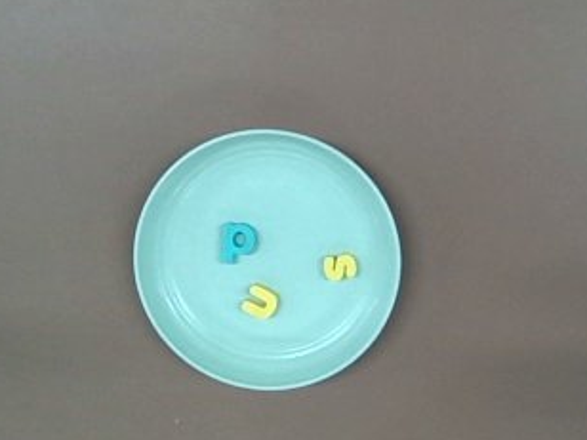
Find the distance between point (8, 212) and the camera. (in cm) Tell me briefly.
Estimated at 59.4 cm.

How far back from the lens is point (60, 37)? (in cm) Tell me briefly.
Estimated at 56.5 cm.

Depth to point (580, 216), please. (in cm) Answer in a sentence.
The camera is 54.3 cm from point (580, 216).

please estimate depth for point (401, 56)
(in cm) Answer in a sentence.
It's roughly 53.8 cm from the lens.

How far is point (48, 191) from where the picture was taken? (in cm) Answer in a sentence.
The camera is 58.7 cm from point (48, 191).

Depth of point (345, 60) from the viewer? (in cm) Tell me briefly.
54.3 cm or so.

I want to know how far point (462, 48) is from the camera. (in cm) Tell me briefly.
53.2 cm, roughly.

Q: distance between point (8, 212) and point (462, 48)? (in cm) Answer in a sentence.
My estimate is 37.2 cm.

